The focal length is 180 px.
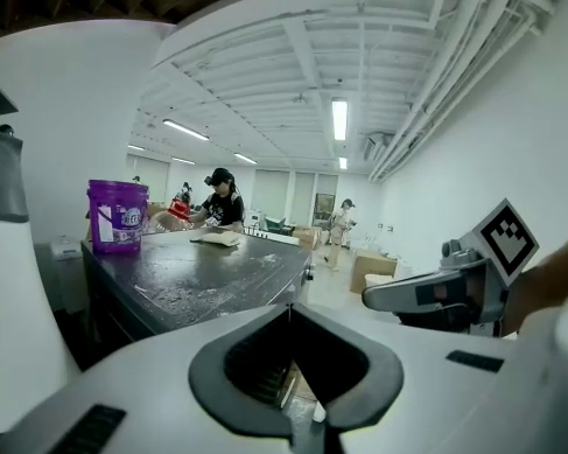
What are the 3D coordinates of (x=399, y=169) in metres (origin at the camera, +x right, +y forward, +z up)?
(2.679, 3.515, 1.317)

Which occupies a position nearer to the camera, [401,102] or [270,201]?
[401,102]

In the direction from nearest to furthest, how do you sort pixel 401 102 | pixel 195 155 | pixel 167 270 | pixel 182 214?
pixel 167 270, pixel 182 214, pixel 401 102, pixel 195 155

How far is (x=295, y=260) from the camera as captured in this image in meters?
0.522

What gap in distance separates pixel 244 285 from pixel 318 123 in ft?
11.391

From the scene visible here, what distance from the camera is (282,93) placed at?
2126mm

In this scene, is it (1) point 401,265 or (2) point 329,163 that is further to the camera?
(2) point 329,163

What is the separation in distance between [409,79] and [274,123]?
2531 millimetres

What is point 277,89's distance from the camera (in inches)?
83.34

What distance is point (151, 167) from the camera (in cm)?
419.5

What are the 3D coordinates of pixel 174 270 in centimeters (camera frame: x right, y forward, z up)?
(-23.1, 33.3, -9.2)

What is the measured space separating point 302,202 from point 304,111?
8.341 feet

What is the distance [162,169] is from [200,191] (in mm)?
1340

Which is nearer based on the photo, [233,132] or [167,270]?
[167,270]

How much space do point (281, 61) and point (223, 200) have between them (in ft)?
5.630

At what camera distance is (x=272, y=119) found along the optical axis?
3.106 meters

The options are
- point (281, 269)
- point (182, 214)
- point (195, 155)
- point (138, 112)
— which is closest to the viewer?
point (281, 269)

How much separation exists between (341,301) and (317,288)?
476mm

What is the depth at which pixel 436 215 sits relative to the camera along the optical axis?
1.789m

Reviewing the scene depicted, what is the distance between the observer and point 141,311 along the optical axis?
0.202 metres

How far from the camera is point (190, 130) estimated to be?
3.164 meters

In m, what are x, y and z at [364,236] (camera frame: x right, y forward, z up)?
(2.246, 4.645, -0.271)

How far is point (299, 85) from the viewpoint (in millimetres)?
1981
